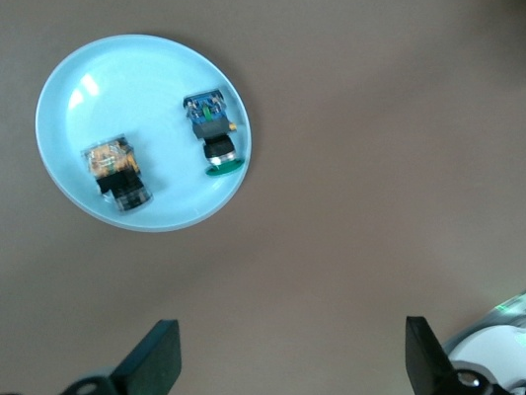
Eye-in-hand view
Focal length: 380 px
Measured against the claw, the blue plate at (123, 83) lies left.
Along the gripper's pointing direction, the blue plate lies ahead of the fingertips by 19.6 cm.
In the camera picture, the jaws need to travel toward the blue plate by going up.
